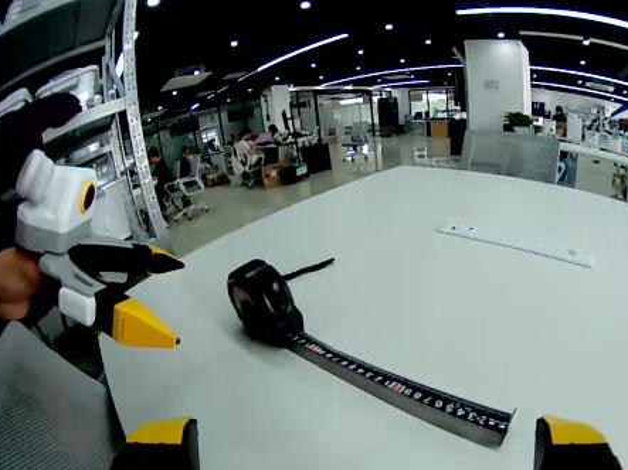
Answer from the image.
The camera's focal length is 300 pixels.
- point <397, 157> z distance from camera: 527.8 cm
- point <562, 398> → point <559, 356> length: 5.6 cm
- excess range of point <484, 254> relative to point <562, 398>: 25.7 cm
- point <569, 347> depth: 20.9 cm
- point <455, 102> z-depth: 533.6 cm
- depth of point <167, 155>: 587.6 cm
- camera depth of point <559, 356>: 20.5 cm
